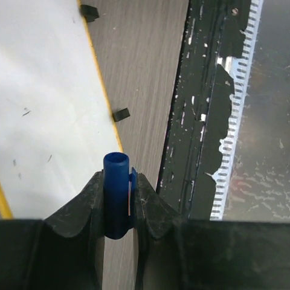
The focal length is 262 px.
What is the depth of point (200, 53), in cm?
41.2
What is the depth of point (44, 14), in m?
0.266
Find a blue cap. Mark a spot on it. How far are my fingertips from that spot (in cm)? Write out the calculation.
Where the fingertips would meet: pixel (117, 177), depth ≈ 14.9 cm
Blue cap: pixel (116, 181), depth ≈ 10.9 cm
Forward = object depth - fingertip depth = 10.9 - 14.9 = -4.0 cm
Right of the fingertips ≈ 0.0 cm
Down from the fingertips ≈ -0.3 cm
Total distance = √(forward² + right² + down²) = √((-4.0)² + 0.0² + (-0.3)²) = 4.0 cm
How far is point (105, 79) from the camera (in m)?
0.378
